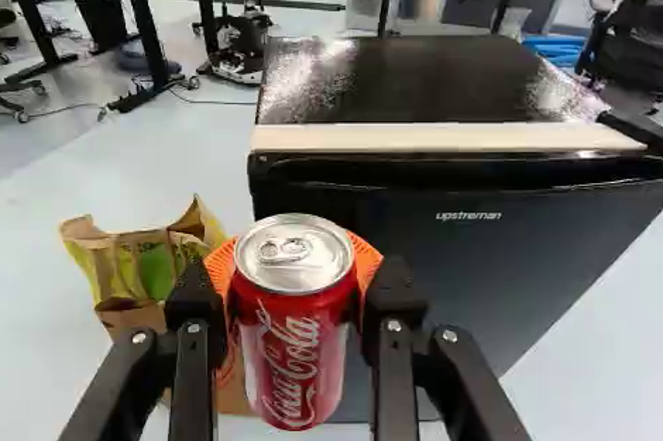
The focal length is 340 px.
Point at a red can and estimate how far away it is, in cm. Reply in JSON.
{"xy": [295, 276], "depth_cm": 15.3}
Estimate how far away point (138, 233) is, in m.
0.967
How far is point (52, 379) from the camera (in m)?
0.917
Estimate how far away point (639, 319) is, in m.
1.057
